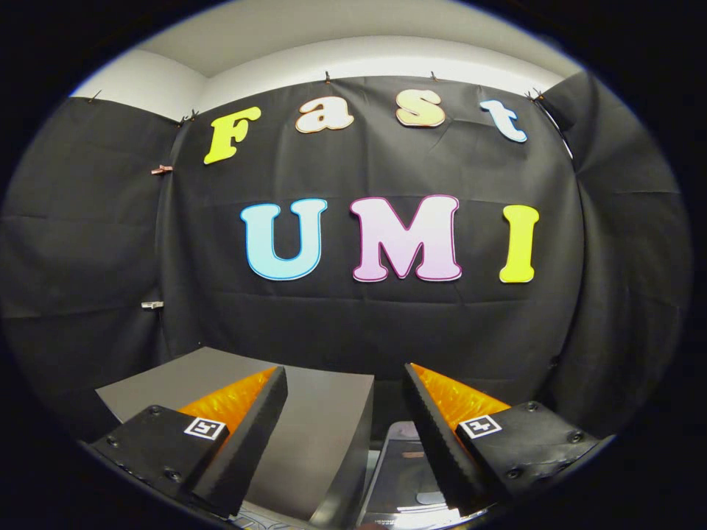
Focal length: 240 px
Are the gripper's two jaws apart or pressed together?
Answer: Apart
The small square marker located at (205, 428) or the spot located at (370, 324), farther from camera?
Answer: the spot located at (370, 324)
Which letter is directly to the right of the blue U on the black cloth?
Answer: The pink-purple letter M is directly to the right of the blue U.
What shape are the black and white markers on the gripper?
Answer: The markers are square.
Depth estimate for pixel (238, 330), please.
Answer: roughly 940 millimeters
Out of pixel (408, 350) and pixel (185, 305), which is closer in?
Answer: pixel (408, 350)
